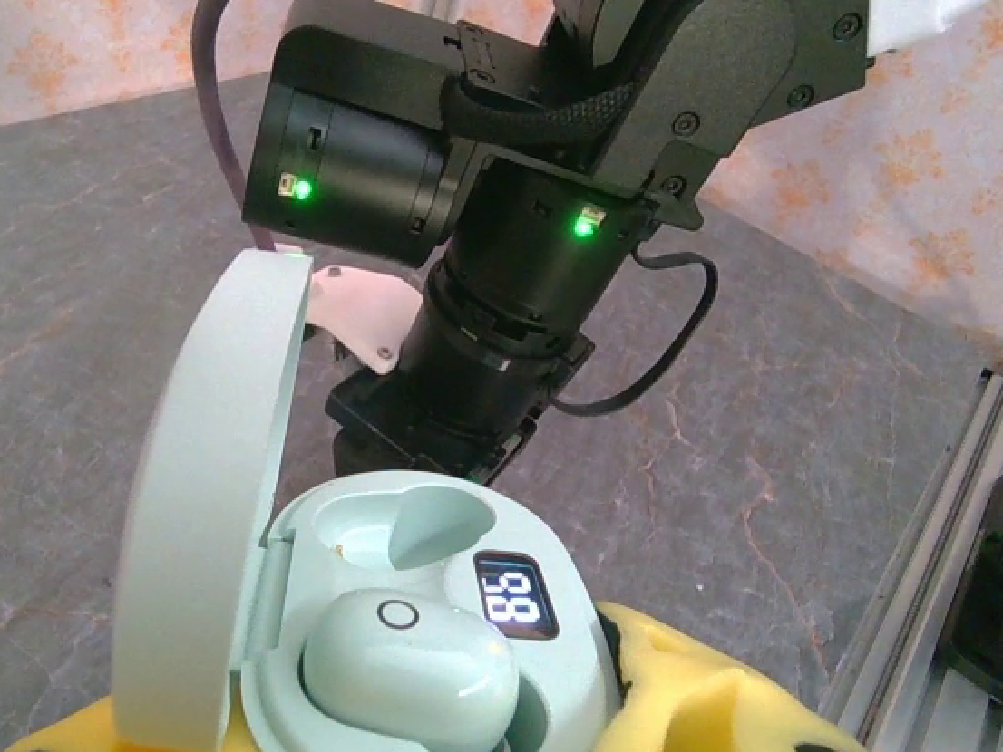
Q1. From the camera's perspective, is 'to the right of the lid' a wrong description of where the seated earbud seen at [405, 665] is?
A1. No.

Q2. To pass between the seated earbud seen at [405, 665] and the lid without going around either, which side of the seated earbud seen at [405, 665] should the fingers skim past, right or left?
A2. Left.

